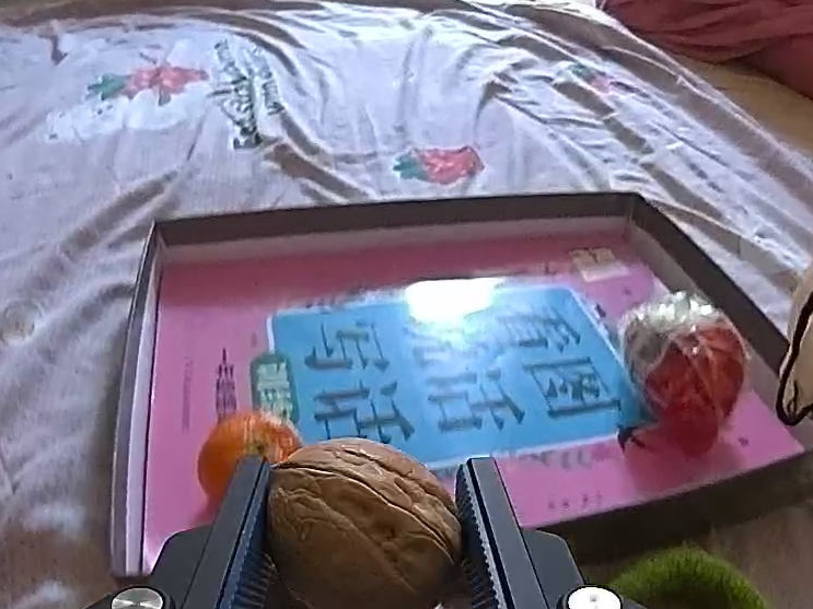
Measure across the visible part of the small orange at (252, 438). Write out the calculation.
Actual span ≈ 3.7 cm
Edge pixels: (198, 474), (283, 419)
Apparent span = √((283 - 198)² + (474 - 419)²) = 101 px
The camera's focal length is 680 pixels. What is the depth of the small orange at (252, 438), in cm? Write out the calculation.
Distance = focal length × actual span / apparent span = 680 × 3.7 / 101 = 24.9 cm
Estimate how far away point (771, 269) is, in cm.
39.2
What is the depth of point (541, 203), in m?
0.41
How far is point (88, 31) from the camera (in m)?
0.71
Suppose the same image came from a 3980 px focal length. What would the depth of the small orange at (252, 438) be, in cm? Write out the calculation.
Distance = focal length × actual span / apparent span = 3980 × 3.7 / 101 = 145.8 cm
